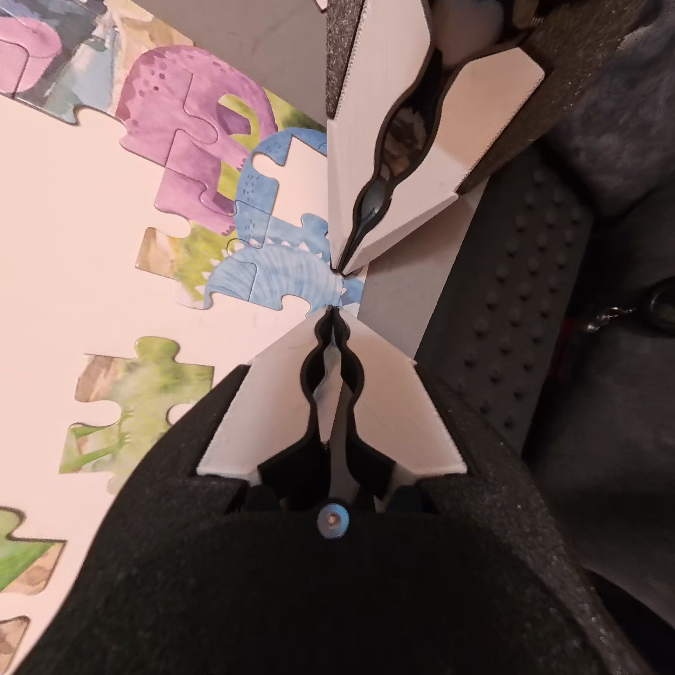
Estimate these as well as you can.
| the spot at 167,489 distance from the spot at 226,142 (metres) | 0.144 |
| the spot at 230,404 vs the spot at 245,75 closest | spot at 230,404 |
| the spot at 226,142 depth from viewpoint (metres) | 0.132 |
| camera depth of the spot at 177,304 (metres) | 0.124 |
| camera-nearest of the spot at 415,146 and the spot at 167,489 | spot at 167,489 |
| the spot at 572,209 camera range (metres) | 0.225 |
| true distance the spot at 415,146 to the spot at 177,304 (metres) | 0.173 |
